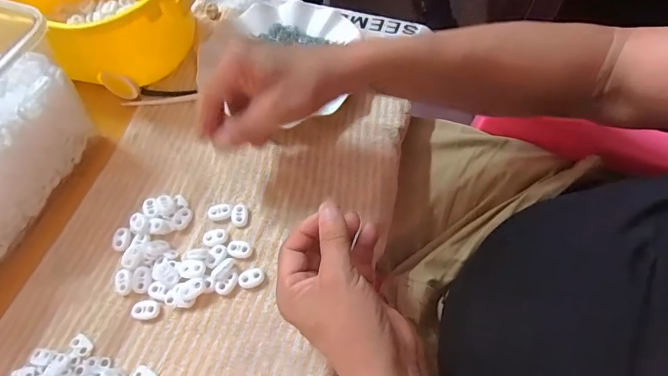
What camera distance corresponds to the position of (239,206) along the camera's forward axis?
0.377 metres

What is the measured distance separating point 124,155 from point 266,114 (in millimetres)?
193

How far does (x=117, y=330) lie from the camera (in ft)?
1.088

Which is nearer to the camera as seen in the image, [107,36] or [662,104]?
[662,104]

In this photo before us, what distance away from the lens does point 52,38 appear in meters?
0.360

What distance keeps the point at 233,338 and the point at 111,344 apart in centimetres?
10.0

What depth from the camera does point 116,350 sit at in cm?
32.3

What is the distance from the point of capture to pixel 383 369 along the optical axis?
24.4cm

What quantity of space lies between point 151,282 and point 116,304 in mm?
36

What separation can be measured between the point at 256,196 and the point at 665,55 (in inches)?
13.57

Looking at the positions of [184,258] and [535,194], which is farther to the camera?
[535,194]

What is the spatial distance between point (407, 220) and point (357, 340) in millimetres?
243

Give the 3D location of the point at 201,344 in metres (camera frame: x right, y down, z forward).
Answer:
(-0.109, 0.128, 0.325)

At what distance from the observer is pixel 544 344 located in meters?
0.341

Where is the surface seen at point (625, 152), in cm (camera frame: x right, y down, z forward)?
(30.6, -3.8, 41.7)

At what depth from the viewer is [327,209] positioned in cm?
30.0

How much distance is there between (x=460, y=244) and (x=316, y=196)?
15.4 cm

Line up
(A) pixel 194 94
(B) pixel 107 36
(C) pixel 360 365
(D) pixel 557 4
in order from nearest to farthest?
(C) pixel 360 365
(B) pixel 107 36
(A) pixel 194 94
(D) pixel 557 4

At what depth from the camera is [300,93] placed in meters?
0.305

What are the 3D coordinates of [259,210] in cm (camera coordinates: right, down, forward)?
(-7.1, 2.2, 37.8)

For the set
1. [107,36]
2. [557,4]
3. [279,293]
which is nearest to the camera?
[279,293]

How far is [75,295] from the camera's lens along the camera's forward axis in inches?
13.69

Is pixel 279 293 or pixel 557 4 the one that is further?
pixel 557 4
